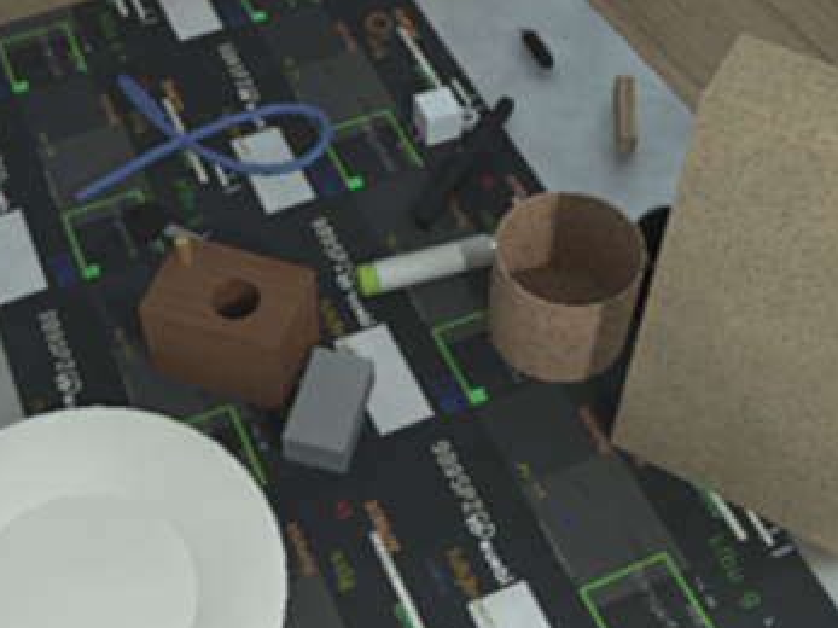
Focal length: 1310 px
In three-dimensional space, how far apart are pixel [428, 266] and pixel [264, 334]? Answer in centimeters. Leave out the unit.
11.9
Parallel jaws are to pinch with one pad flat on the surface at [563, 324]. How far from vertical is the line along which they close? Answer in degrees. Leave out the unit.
90
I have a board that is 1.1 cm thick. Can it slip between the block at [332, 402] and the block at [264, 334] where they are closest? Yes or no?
no
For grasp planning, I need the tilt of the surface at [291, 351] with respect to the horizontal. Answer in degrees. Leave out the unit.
90
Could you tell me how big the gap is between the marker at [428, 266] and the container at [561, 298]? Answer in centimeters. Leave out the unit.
1.2
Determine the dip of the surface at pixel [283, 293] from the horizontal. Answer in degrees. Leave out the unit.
0
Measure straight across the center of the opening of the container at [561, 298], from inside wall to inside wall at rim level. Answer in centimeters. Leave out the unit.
7.1
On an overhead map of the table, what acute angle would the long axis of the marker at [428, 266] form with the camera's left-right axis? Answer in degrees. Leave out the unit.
19
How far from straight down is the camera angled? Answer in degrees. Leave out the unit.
35
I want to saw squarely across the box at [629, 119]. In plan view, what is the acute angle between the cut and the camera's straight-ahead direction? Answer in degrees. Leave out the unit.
86
